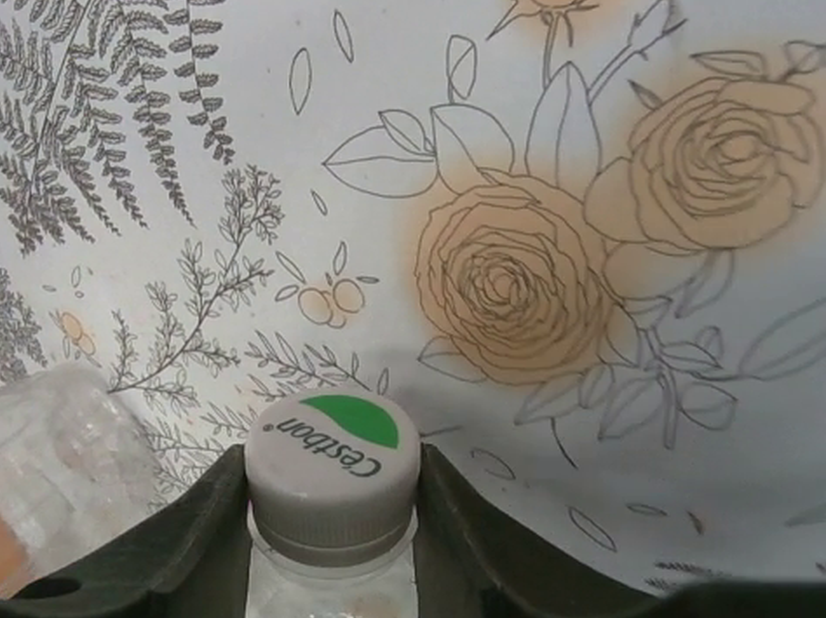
The true width of the white cap at pixel column 331, row 455 is 3.2cm.
In camera coordinates, the white cap at pixel column 331, row 455 has a depth of 13.1cm.
